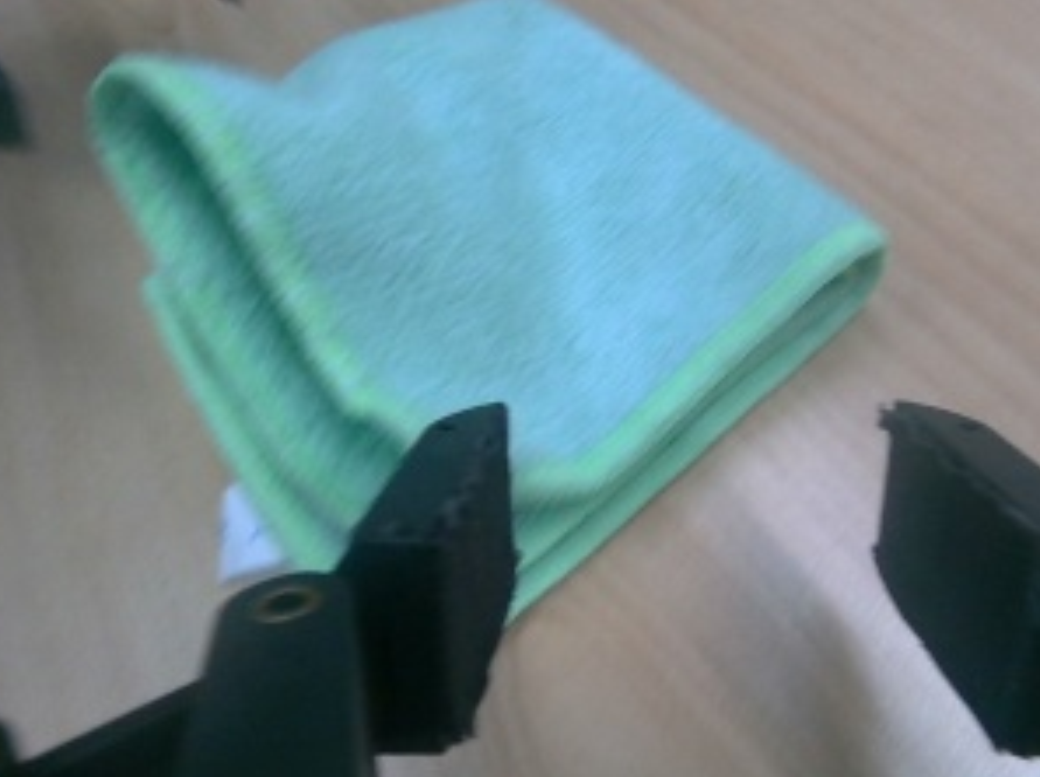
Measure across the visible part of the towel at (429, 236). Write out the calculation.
Actual size ≈ 12.5 cm
Opposite edges: (213, 433), (628, 57)
Size in pixels = √((628 - 213)² + (433 - 57)²) = 560 px
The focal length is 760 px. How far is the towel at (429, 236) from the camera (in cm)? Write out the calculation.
Depth = focal length × actual size / size in pixels = 760 × 12.5 / 560 = 17.0 cm
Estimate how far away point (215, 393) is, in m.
0.163
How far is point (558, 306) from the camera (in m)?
0.157
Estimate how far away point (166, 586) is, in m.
0.159
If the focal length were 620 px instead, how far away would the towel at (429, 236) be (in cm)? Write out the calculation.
Depth = focal length × actual size / size in pixels = 620 × 12.5 / 560 = 13.8 cm
